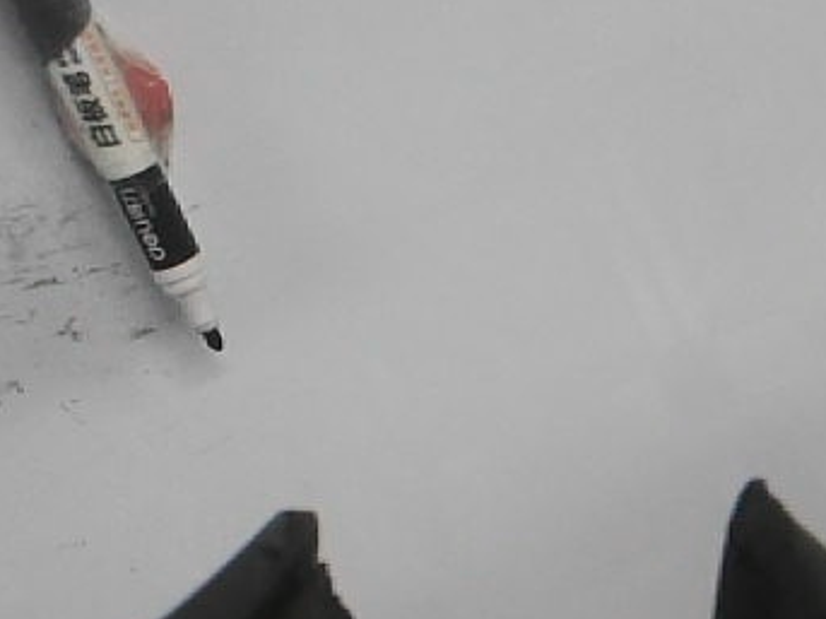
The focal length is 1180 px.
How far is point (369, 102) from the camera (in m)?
0.352
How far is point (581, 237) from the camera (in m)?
0.389
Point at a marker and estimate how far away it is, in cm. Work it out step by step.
Position in the image: (114, 95)
Endpoints: (64, 120), (159, 75)
Apparent span = sqrt((159 - 64)^2 + (120 - 75)^2) = 105 px
True span: about 2.8 cm
Depth = focal length * true span / apparent span = 1180 * 2.8 / 105 = 31.5 cm
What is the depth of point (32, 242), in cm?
33.6
